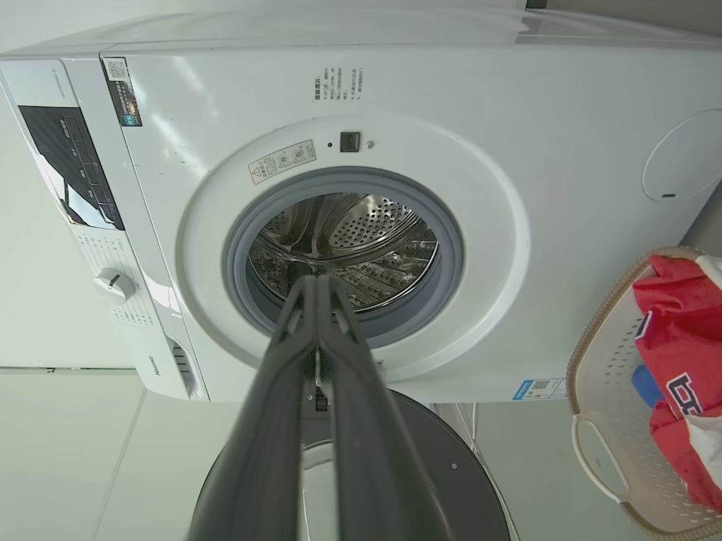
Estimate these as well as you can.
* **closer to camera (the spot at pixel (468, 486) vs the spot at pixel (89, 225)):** spot at pixel (89, 225)
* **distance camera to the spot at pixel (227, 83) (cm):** 34.5
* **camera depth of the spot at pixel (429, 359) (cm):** 67.8
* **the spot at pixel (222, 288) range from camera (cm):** 53.2
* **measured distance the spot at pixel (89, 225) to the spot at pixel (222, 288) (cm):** 19.4
